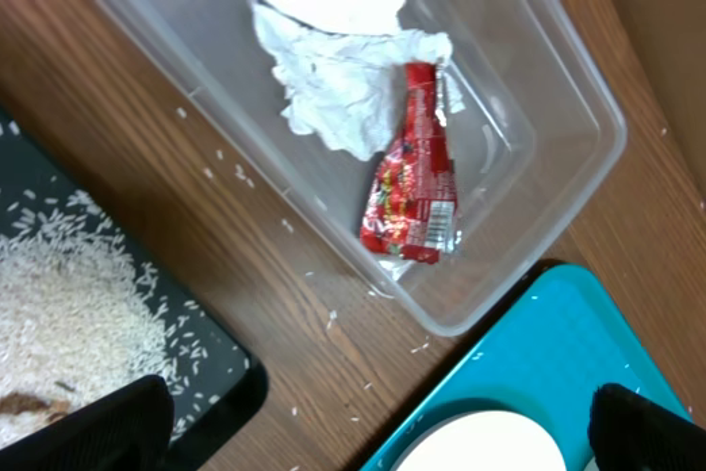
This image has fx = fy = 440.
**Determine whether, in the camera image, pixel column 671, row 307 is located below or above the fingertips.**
above

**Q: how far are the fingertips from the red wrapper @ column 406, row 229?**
222 millimeters

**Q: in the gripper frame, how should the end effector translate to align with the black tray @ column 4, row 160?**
213 millimeters to the left, 7 millimeters up

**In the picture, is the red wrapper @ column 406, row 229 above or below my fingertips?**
above

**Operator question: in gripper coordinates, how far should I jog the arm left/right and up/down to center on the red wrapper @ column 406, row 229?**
17 millimeters to the right, 55 millimeters down

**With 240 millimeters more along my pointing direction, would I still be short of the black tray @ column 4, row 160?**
no

